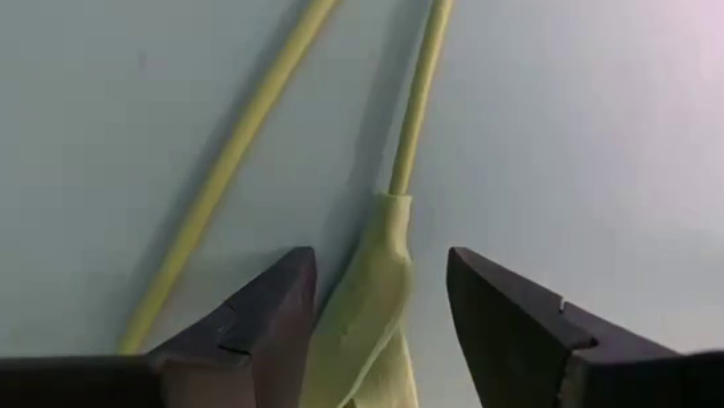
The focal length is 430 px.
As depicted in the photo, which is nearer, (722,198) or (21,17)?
(21,17)

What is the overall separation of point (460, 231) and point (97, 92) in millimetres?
86

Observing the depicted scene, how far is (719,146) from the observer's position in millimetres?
124

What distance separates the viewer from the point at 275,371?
0.07m

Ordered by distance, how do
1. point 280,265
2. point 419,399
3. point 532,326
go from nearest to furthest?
point 532,326
point 280,265
point 419,399

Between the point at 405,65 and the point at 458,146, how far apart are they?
0.02m

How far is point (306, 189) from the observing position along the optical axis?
0.10 meters

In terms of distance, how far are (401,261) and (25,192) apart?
0.261ft

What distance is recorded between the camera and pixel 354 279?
102 millimetres

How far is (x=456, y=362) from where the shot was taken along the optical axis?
121 millimetres

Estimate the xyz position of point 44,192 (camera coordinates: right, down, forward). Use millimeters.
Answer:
(-63, -2, 83)

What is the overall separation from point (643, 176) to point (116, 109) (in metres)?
0.13

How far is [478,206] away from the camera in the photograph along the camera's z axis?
109 millimetres

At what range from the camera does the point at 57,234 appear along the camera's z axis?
3.37 inches

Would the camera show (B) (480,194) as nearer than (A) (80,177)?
No

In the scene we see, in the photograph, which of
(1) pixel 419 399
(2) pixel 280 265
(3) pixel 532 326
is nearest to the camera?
(3) pixel 532 326

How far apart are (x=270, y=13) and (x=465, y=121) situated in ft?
0.16

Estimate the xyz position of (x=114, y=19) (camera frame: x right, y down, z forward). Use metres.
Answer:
(-0.046, -0.034, 0.077)

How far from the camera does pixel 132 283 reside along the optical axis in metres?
0.09

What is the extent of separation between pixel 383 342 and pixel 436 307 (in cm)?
1.9

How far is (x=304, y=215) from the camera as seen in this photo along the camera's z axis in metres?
0.10

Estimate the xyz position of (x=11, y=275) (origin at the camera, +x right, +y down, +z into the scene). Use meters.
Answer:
(-0.072, 0.015, 0.085)

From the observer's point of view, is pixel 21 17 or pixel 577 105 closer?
pixel 21 17
